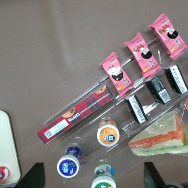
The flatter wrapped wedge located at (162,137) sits 23.3 centimetres from the gripper's fingertips.
